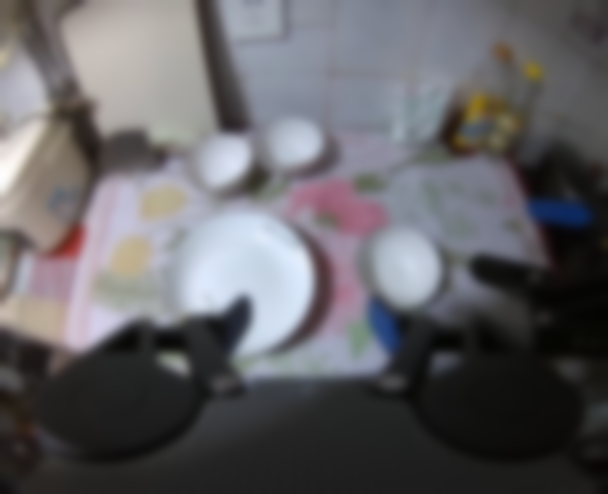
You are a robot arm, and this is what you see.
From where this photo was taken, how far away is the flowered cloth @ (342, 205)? about 0.458m
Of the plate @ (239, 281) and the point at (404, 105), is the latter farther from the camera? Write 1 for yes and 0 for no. 1
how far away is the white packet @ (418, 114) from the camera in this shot about 0.456m
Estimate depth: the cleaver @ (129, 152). about 0.451m
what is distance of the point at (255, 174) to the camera about 0.484m
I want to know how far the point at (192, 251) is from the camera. about 0.377m
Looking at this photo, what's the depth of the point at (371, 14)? about 0.323m
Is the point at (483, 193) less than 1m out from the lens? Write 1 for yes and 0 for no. 1
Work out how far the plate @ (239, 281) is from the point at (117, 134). about 0.375m
